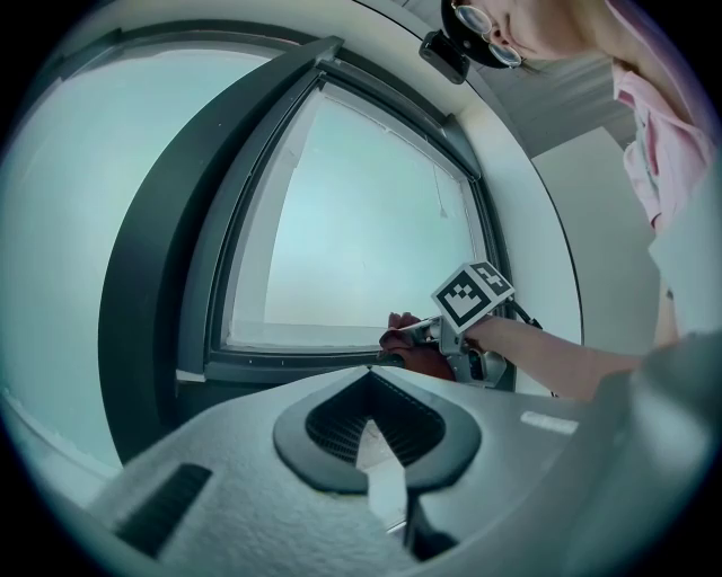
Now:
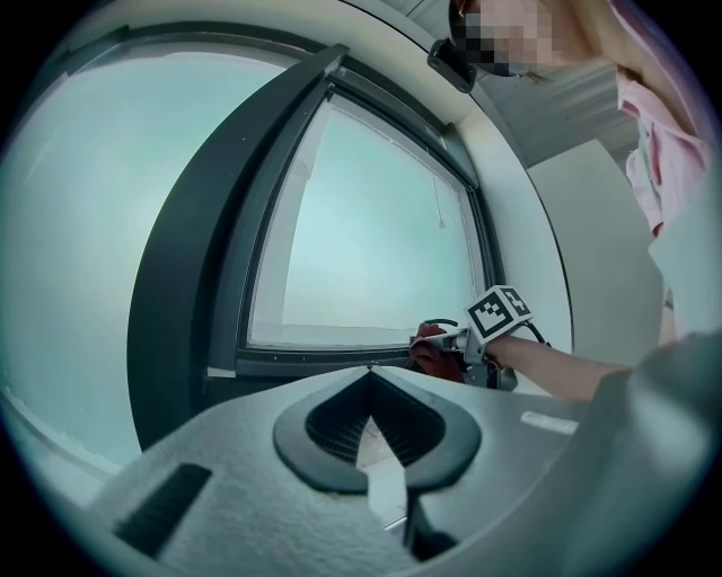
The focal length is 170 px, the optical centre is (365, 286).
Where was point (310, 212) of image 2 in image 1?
[297, 201]
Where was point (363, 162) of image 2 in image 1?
[357, 150]
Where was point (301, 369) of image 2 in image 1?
[278, 374]
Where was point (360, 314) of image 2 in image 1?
[352, 312]
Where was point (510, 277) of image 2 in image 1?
[516, 270]
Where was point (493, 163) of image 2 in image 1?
[496, 153]
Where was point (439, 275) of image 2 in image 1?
[441, 269]
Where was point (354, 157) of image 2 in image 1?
[347, 145]
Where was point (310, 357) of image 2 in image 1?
[290, 361]
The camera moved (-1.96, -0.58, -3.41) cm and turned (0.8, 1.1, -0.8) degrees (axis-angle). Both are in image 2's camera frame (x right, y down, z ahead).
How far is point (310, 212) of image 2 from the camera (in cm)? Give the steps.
Match in image 1: (297, 201)
Lens distortion: too large to triangulate
Depth ≈ 32.5 cm
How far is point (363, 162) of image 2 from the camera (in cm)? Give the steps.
Match in image 1: (357, 150)
Lens distortion: too large to triangulate
Depth ≈ 43.5 cm
